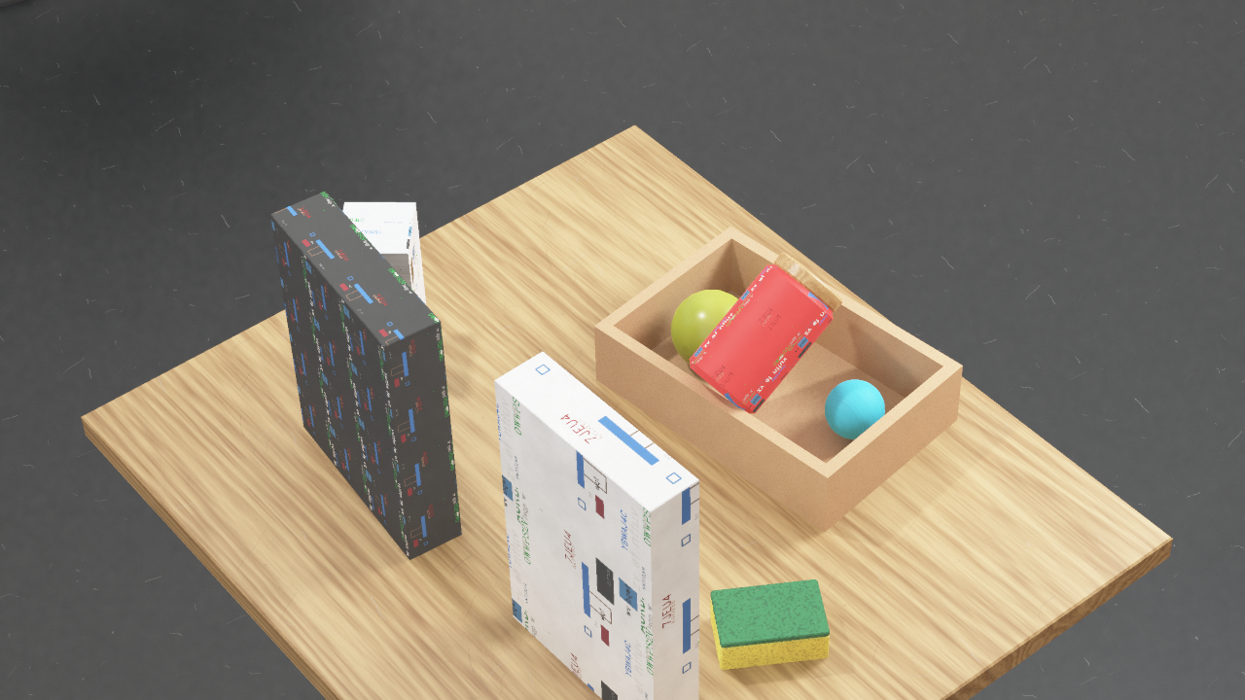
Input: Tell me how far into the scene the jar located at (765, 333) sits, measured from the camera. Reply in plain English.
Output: The camera's distance to the jar located at (765, 333) comes out to 7.7 ft.
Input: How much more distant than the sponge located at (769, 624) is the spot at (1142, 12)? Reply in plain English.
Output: The extra depth of the spot at (1142, 12) over the sponge located at (769, 624) is 5.9 ft.
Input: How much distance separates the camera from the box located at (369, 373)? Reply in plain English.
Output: The estimated depth of the box located at (369, 373) from the camera is 7.3 ft.
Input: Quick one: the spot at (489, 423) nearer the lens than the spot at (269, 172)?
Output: Yep.
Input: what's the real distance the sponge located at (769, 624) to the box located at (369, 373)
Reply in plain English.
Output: The real-world distance between the sponge located at (769, 624) and the box located at (369, 373) is approximately 1.4 ft.
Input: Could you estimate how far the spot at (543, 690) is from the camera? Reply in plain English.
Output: The estimated depth of the spot at (543, 690) from the camera is 7.3 ft.
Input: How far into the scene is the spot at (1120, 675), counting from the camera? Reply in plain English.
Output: Looking through the camera, the spot at (1120, 675) is about 10.1 ft away.
